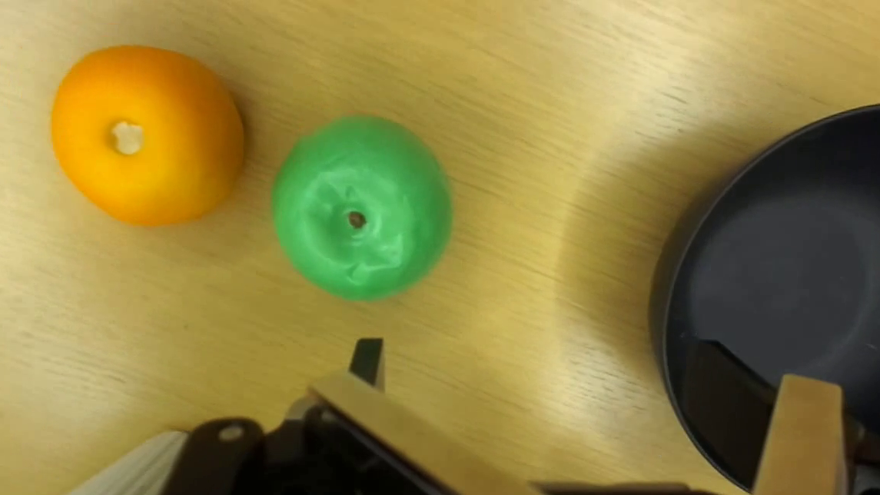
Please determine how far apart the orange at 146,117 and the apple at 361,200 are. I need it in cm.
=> About 9.5 cm
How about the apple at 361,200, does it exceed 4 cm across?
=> Yes
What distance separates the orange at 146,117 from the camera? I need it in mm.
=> About 226 mm
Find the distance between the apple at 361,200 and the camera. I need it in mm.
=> About 216 mm
